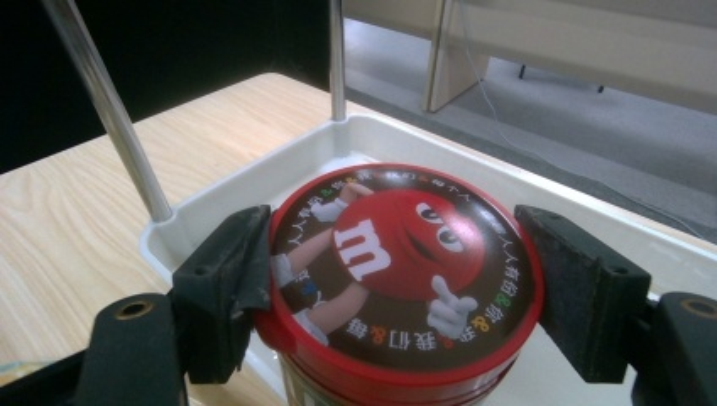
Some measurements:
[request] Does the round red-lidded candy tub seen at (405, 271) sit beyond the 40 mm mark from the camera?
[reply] yep
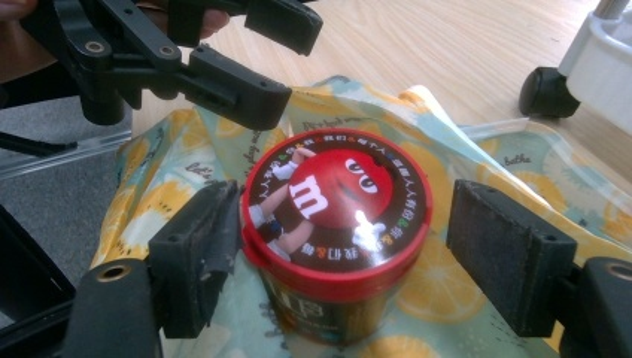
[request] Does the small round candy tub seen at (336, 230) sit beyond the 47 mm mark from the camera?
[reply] yep
